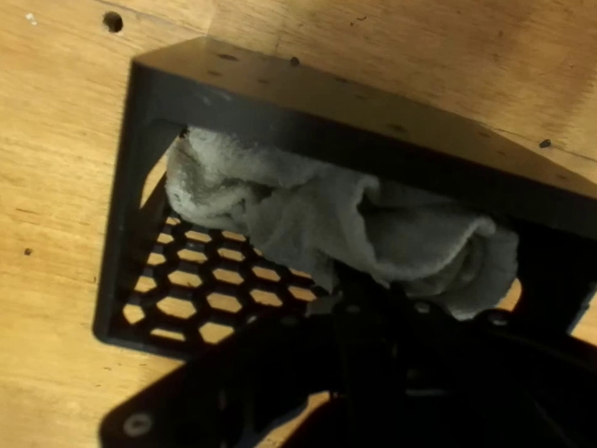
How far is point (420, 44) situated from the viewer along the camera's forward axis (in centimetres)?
23.7

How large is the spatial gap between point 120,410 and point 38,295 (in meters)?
0.211

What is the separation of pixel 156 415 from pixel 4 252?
0.218 m

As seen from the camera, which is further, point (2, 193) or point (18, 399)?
point (18, 399)

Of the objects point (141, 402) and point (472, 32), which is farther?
point (472, 32)

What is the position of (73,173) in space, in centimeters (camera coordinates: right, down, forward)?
(-12.2, -2.7, 24.1)

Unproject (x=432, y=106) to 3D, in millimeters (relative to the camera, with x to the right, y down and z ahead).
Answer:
(71, -63, 248)

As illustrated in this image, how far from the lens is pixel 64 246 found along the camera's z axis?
254mm

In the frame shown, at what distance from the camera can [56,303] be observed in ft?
0.867

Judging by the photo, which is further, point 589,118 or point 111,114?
point 589,118

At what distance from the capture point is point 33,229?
249 mm

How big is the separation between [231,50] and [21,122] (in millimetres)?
120

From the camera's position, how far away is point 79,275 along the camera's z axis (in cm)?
26.0

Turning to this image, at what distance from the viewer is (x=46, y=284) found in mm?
260

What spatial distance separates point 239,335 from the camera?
0.374 feet

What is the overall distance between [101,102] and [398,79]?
154 millimetres

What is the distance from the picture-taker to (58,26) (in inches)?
8.59

